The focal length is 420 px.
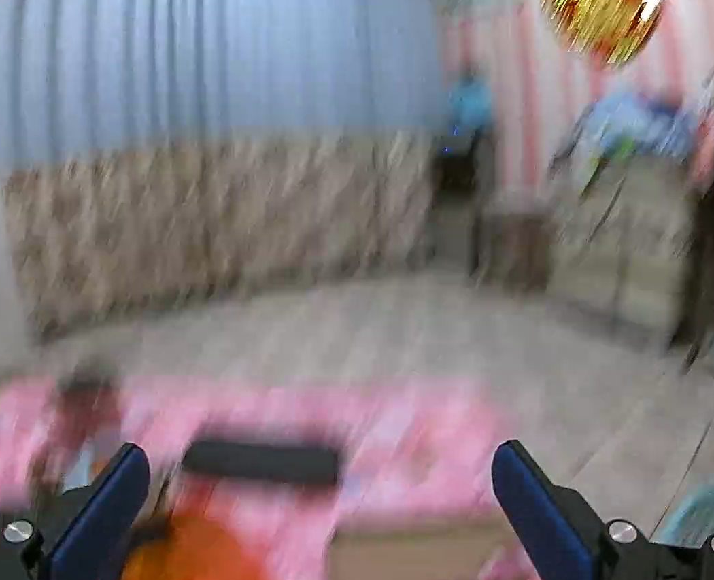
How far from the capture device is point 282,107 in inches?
94.48

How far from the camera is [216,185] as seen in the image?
230.3cm

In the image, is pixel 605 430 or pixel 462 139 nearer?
pixel 605 430

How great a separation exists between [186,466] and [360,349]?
1.401m

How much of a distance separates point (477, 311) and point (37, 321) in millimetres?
2419

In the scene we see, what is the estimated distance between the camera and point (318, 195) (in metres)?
2.687

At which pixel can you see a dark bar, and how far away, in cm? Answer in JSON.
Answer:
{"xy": [263, 464], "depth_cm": 35.8}

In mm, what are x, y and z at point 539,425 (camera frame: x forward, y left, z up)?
(1177, -581, -412)

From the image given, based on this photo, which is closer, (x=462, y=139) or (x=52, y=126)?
(x=52, y=126)

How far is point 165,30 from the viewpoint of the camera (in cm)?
186.8

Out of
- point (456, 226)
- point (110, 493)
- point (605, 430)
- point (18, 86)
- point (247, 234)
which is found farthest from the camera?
point (456, 226)

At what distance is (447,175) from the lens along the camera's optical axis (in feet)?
9.392

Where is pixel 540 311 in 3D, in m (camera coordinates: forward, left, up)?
(2.143, -1.011, -0.104)

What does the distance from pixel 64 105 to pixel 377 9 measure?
2166mm

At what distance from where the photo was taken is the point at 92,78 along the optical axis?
1714 millimetres

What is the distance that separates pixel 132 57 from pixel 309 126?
1183 mm

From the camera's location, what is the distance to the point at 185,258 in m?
2.296

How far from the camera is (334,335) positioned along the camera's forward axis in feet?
6.208
